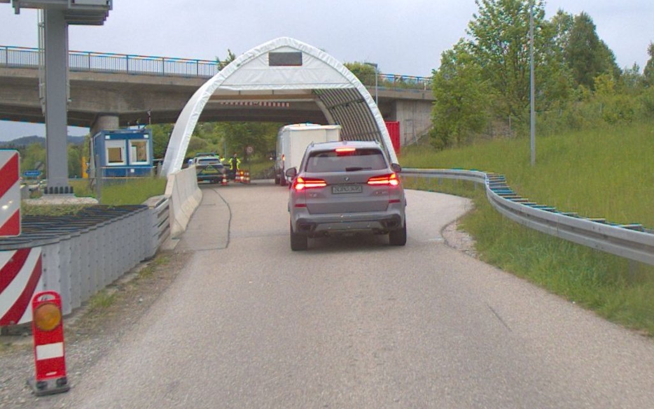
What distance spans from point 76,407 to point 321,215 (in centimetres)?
945

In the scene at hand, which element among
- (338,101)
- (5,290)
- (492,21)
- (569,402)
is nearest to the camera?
(569,402)

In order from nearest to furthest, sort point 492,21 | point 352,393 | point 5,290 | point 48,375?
point 352,393 → point 48,375 → point 5,290 → point 492,21

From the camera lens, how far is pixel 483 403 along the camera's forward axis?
658 cm

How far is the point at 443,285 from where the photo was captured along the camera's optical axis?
12.5 meters

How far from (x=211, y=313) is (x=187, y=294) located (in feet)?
5.79

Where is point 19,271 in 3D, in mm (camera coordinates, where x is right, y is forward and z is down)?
(-2831, 9695, 581)

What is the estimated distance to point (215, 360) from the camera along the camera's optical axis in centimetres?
865

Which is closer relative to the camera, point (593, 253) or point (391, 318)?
point (391, 318)

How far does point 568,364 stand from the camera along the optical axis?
757 centimetres

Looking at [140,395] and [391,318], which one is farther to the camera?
[391,318]

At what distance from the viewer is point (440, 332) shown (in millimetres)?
9321

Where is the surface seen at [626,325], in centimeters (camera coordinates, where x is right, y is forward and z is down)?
(270, 918, 104)

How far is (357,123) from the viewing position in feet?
180

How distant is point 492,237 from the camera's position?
17476 millimetres

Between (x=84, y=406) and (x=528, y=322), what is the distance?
4.19 meters

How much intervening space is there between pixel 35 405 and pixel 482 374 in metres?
3.24

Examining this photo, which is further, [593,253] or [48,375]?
[593,253]

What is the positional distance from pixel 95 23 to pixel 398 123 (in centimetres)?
5544

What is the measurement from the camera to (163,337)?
9833mm

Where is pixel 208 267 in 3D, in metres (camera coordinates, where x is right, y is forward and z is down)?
(-1.84, 16.20, 0.93)

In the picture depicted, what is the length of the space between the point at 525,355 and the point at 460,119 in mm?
51970

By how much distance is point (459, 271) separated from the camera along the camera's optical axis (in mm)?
13832
